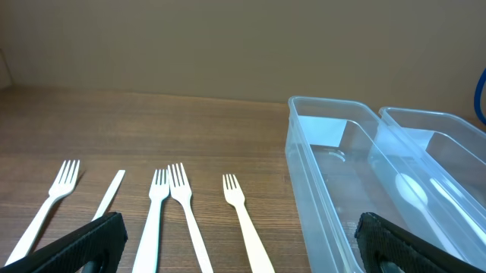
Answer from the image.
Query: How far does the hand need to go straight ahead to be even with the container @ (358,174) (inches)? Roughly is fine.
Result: 10in along the approach axis.
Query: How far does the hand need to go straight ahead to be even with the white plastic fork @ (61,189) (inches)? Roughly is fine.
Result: 7in along the approach axis.
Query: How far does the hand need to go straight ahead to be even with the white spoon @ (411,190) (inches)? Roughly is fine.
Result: 7in along the approach axis.
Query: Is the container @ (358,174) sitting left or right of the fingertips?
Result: The answer is right.
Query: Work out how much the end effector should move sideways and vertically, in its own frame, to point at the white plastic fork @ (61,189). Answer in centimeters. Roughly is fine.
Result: Move the gripper 24cm left and 13cm down.
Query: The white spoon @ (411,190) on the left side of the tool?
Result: No
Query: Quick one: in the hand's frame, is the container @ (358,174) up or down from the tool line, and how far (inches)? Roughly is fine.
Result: The TCP, moving up or down in the gripper's own frame to center on the container @ (358,174), needs to go 6in down.
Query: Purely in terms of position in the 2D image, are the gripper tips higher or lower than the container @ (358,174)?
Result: The gripper tips are lower in the 2D image.
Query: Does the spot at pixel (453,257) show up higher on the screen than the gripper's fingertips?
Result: No.
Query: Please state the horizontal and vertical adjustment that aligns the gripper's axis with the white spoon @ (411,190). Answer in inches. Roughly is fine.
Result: It's 8in right and 5in down in the gripper's frame.
